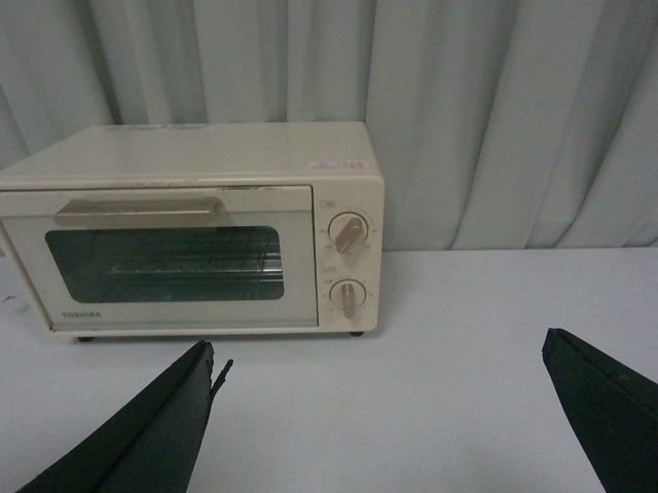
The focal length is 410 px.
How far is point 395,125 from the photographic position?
1.570 feet

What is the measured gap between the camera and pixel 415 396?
0.40 meters

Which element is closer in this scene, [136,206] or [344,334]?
[136,206]

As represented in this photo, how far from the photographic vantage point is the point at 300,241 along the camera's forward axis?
1.197ft

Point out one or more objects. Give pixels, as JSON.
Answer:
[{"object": "oven", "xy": [196, 231]}]

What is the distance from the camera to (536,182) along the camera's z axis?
1.678ft

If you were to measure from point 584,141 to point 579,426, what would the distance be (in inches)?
20.24

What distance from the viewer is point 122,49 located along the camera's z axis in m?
0.43

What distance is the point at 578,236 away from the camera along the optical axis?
57.9 cm

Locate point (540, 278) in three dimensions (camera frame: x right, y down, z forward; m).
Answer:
(0.290, 0.038, 0.560)

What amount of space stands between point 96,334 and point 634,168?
0.66m

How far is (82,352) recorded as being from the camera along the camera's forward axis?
1.444 feet

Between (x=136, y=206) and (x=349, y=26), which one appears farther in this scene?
(x=349, y=26)

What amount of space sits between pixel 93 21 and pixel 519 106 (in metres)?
0.47

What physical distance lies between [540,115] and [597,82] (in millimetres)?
72

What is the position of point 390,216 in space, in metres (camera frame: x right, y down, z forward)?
(0.082, -0.048, 0.558)

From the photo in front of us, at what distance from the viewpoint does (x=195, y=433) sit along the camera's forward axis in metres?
0.09
